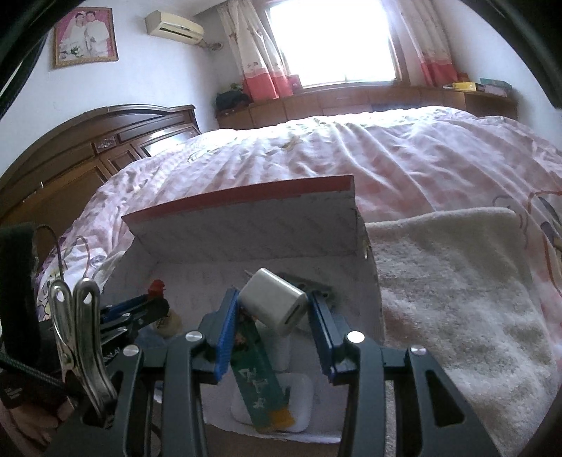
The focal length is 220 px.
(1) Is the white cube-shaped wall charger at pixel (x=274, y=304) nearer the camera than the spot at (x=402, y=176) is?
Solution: yep
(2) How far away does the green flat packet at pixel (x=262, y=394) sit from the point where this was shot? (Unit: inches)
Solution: roughly 3.9in
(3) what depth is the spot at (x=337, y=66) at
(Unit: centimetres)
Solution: roughly 188.2cm
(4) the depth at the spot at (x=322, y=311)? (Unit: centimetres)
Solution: roughly 9.3cm
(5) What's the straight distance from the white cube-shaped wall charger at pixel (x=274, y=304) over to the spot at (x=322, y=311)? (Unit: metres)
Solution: roughly 0.024m
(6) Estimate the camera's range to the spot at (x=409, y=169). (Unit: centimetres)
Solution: roughly 25.8cm
